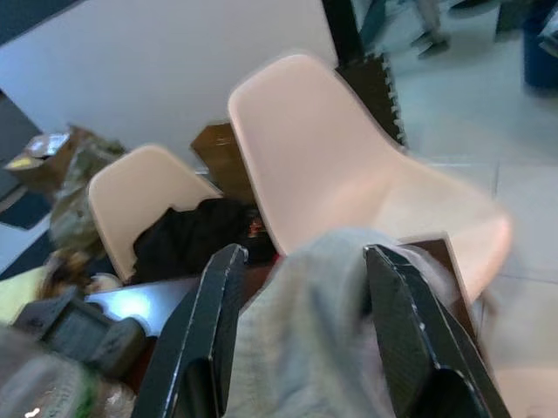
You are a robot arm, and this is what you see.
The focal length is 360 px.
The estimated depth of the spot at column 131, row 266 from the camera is 0.87 metres.
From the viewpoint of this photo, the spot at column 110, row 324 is 0.42 metres away.
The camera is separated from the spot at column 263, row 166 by 0.79 metres.
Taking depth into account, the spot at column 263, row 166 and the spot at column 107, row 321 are 0.46 metres apart.
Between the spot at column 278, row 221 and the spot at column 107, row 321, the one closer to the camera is the spot at column 107, row 321.
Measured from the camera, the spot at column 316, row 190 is 0.85 metres away.
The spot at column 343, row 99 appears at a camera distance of 0.84 metres.
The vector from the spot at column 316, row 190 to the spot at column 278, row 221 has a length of 0.12 metres.
